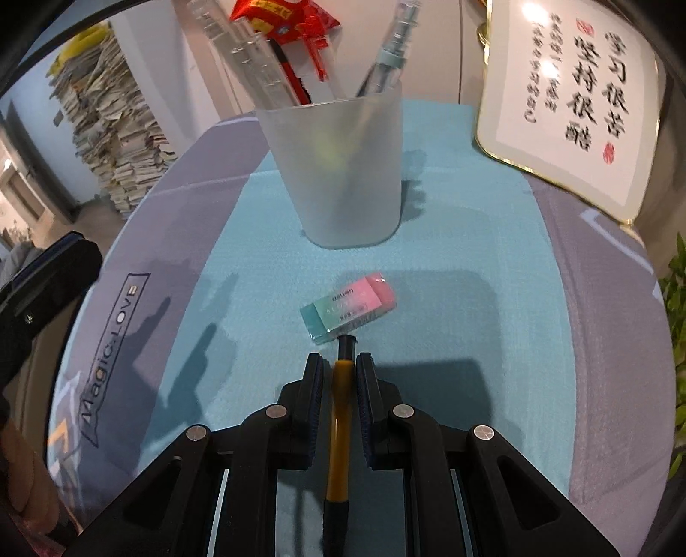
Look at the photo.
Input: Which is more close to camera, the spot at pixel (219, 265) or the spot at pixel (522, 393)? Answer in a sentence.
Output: Weighing the spot at pixel (219, 265) against the spot at pixel (522, 393) for camera distance, the nearer is the spot at pixel (522, 393).
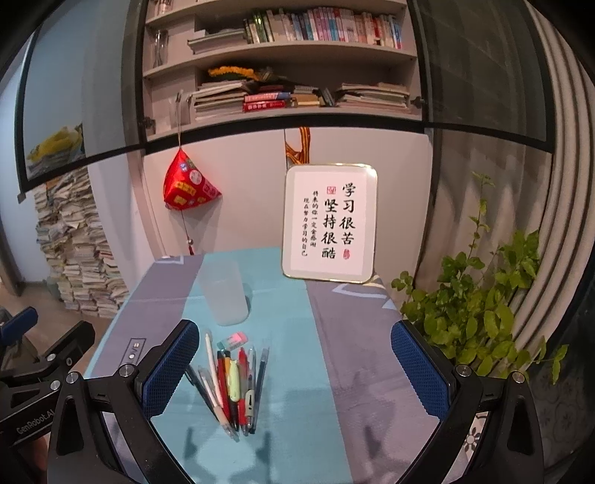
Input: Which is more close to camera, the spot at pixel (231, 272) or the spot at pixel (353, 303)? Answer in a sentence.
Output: Weighing the spot at pixel (231, 272) against the spot at pixel (353, 303) for camera distance, the nearer is the spot at pixel (231, 272).
